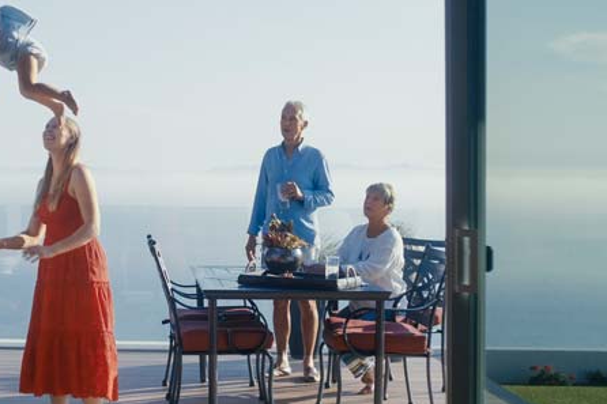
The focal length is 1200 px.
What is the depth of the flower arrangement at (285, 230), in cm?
678.1
